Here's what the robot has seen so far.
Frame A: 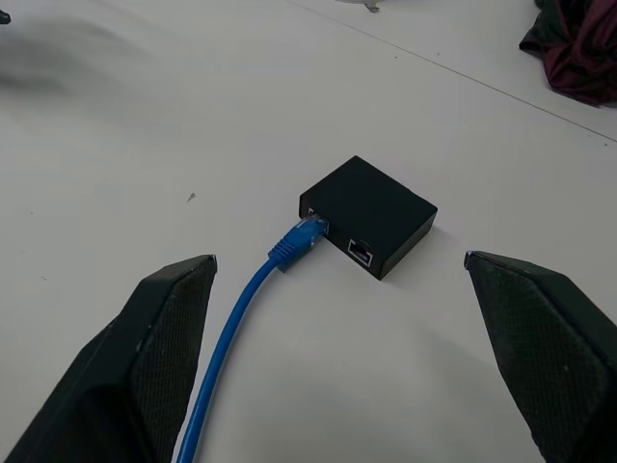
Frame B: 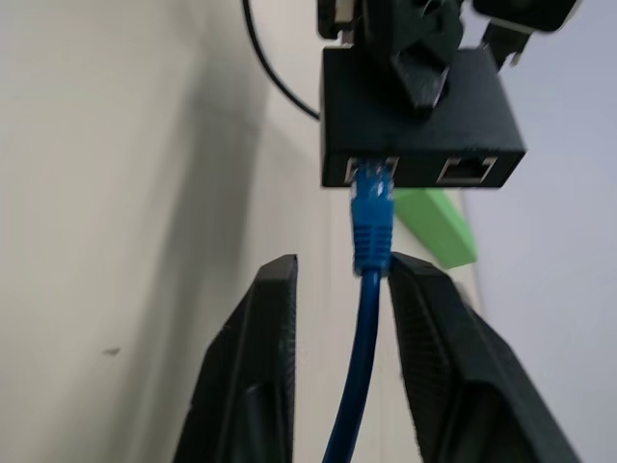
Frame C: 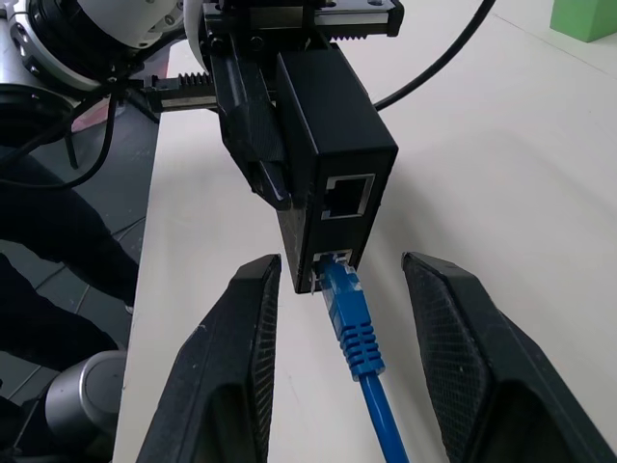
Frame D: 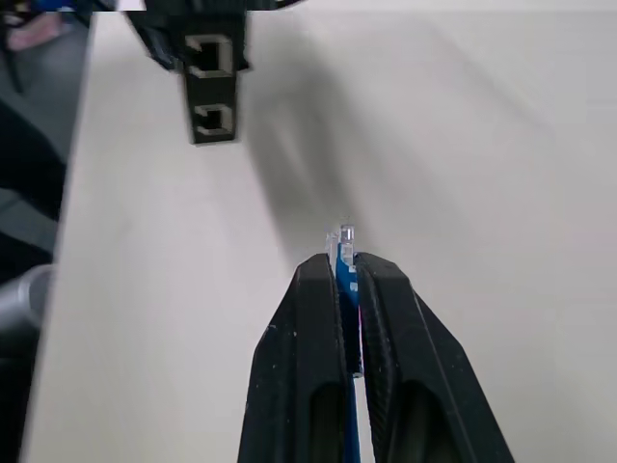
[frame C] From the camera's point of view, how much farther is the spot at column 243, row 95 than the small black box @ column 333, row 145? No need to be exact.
23 millimeters
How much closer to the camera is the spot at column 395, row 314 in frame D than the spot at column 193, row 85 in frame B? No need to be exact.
158 millimeters
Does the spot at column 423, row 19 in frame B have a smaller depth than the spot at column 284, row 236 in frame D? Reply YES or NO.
YES
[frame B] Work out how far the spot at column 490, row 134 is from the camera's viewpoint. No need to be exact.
105 millimeters
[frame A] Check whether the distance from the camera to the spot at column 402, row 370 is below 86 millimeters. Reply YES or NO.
NO
